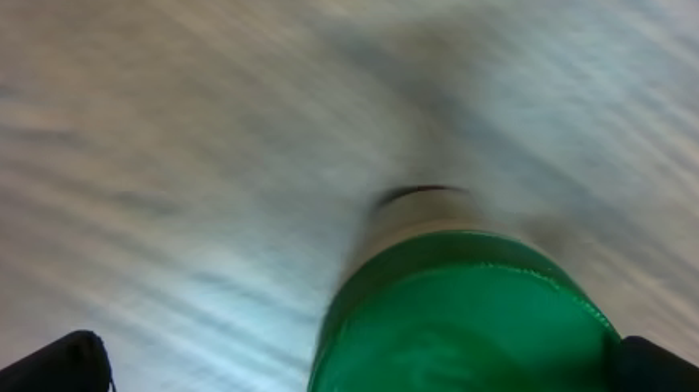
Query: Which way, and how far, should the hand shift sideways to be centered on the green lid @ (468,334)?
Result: Right by 1.9 centimeters.
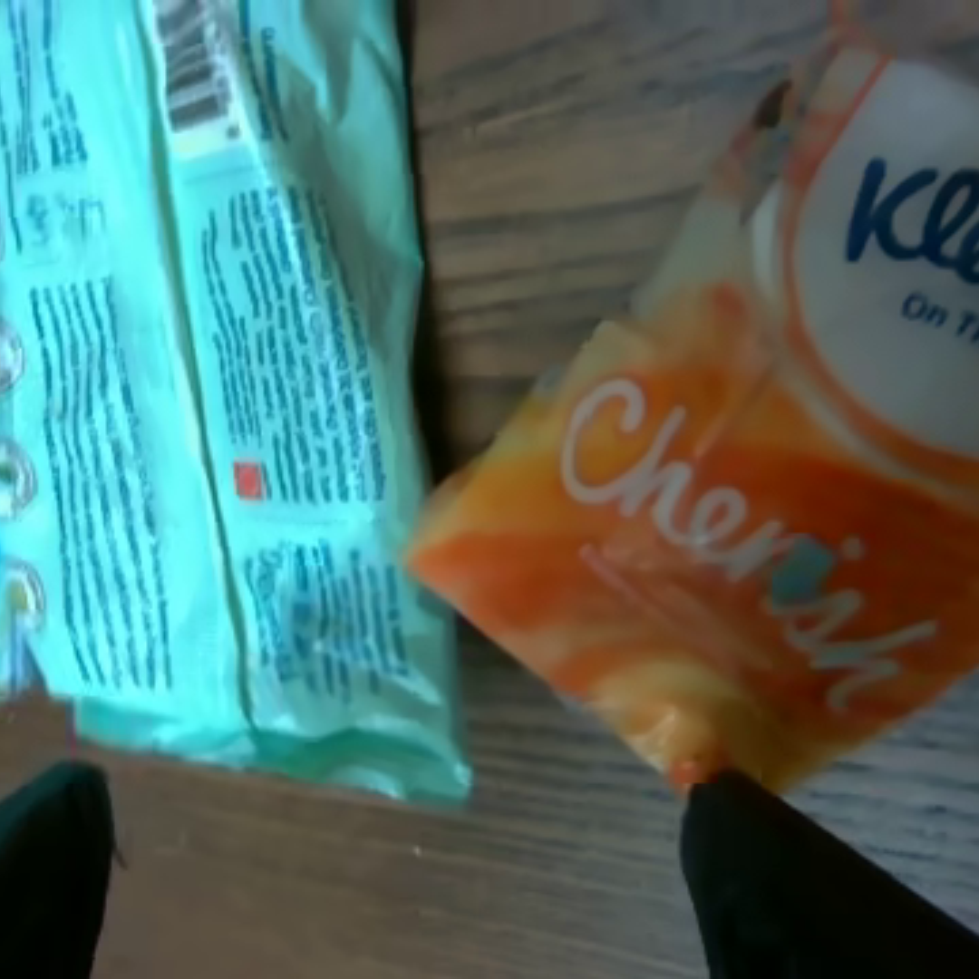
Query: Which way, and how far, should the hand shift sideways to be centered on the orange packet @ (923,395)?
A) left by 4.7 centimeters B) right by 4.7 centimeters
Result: B)
